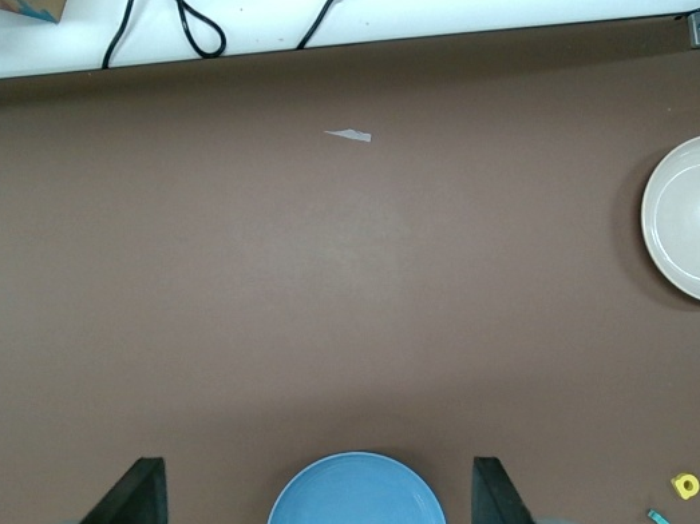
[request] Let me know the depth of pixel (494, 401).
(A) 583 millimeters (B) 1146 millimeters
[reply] A
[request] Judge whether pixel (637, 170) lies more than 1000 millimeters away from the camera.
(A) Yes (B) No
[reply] B
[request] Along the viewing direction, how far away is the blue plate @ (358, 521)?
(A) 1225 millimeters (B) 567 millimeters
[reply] B
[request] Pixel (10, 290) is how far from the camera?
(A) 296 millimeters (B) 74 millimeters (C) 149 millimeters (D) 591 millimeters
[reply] D
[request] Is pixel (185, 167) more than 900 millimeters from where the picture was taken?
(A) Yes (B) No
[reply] B
